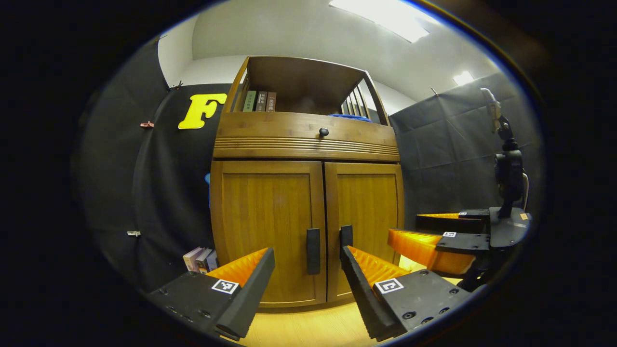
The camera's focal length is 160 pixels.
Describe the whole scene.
A wooden cabinet with two closed doors, a drawer and an open top shelf stands between dark-draped walls, with a few books on the shelf. Two open gripper fingers with orange inner surfaces reach in from the bottom, and part of another robot arm is visible on the right. A yellow letter F hangs on the left wall, and ceiling lights shine above.
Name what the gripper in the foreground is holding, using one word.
Nothing
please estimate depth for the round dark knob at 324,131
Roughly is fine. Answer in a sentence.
Its depth is about 16 in.
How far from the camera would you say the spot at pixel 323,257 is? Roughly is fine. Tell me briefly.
Estimated at 14 in.
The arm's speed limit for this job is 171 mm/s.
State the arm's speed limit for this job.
171 mm/s
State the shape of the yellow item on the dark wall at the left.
It is shaped like the capital letter F.
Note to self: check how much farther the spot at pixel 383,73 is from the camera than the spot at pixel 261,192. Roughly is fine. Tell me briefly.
About 55 in.
